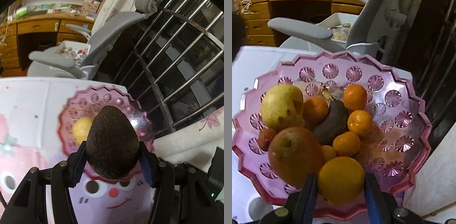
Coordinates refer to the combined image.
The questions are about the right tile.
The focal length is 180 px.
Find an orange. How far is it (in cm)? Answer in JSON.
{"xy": [341, 179], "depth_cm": 11.8}
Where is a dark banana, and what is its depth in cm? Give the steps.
Pixel: (332, 121)
Edge pixels: (325, 118), (344, 131)
Apparent size = sqrt((344 - 325)^2 + (131 - 118)^2) = 23 px
Physical size ≈ 3.6 cm
Distance = focal length * physical size / apparent size = 180 * 3.6 / 23 = 28.2 cm
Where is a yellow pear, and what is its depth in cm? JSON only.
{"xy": [281, 105], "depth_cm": 22.8}
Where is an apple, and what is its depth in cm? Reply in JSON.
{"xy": [296, 155], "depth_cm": 18.0}
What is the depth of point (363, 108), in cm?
28.9
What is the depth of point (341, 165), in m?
0.124
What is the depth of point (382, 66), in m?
0.301
